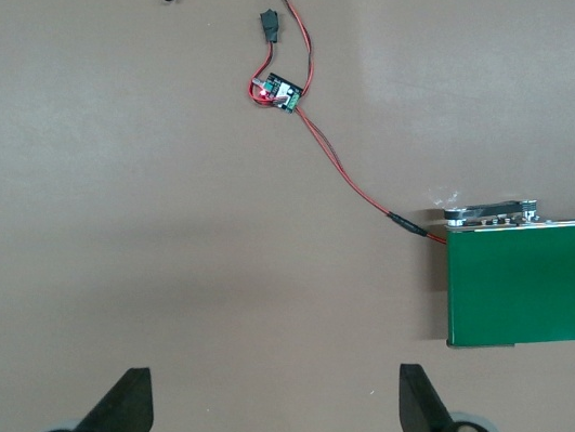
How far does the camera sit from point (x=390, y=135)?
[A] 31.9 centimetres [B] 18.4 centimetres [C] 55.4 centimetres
[C]
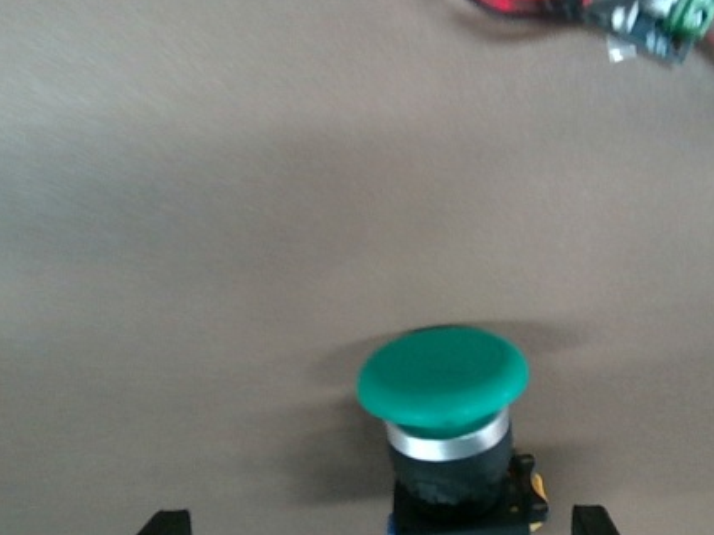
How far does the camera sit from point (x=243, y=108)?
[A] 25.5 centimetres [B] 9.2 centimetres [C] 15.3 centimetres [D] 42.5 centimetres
[C]
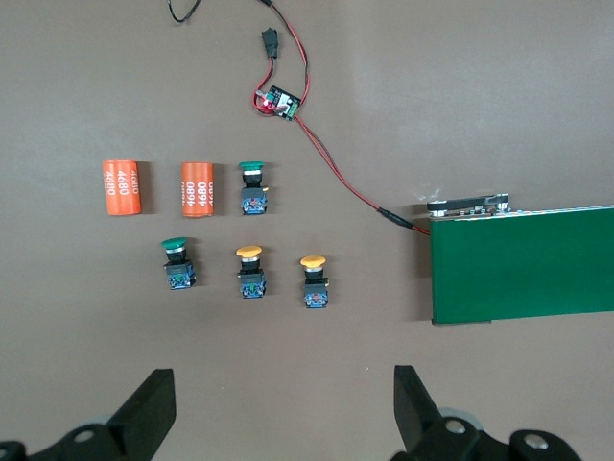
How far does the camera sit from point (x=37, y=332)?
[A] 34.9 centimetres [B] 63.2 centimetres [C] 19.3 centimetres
[B]
